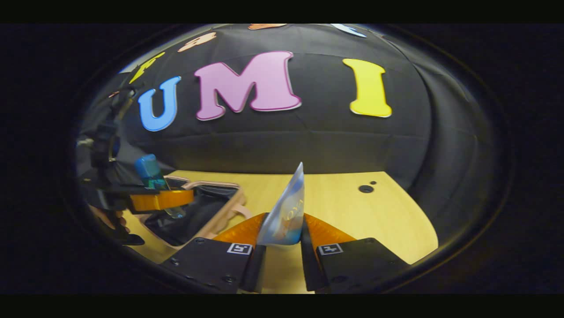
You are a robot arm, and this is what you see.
1. please estimate depth for the light wooden table @ (361, 216)
12.0 inches
2. How far does the camera sit from the suitcase @ (220, 212)?
11.4 inches
3. Work out whether point (240, 140) or point (313, 262) is the more distant one.
Point (240, 140)
